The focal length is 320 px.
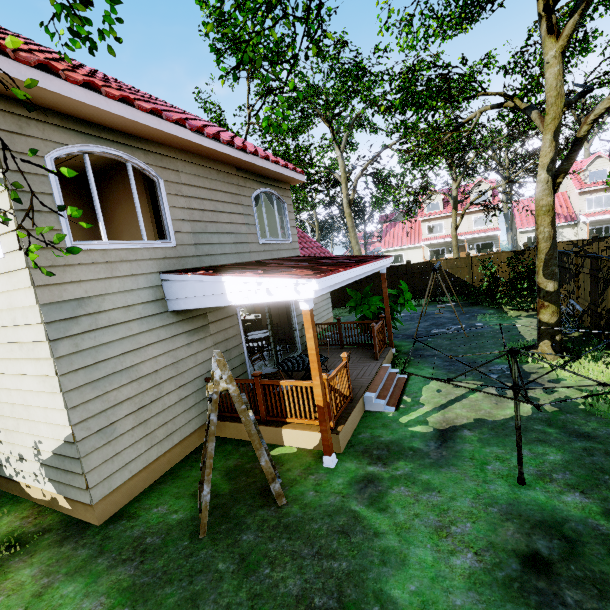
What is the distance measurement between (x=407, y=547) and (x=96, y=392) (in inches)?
187

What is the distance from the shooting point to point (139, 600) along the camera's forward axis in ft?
11.8

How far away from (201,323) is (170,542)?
3.84 m

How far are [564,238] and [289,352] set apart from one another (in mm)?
36997

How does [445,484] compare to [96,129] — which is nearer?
[445,484]

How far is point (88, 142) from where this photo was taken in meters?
5.08

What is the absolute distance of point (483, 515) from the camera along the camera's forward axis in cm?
396

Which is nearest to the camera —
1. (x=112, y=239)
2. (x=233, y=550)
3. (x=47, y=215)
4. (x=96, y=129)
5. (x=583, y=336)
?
(x=233, y=550)

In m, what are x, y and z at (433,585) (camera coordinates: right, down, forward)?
(1.32, 2.87, 3.25)

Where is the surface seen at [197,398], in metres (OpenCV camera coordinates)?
(-2.23, 1.94, 6.68)

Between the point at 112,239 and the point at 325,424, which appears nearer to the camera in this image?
the point at 325,424

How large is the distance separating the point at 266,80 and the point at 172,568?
29.0 feet

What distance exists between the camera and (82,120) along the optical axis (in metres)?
5.02

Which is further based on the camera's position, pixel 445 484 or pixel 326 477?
pixel 326 477

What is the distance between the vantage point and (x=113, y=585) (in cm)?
383

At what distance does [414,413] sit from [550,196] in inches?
235

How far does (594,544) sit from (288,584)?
3330 mm

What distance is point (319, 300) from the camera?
1532cm

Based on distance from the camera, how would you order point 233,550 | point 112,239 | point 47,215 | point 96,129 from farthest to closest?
point 112,239 → point 96,129 → point 47,215 → point 233,550

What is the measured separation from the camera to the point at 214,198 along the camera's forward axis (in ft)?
24.9

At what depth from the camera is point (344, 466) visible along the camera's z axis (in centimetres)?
529

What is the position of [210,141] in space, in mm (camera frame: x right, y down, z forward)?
(-2018, -3501, 6886)

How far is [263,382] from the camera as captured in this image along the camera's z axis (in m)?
6.23
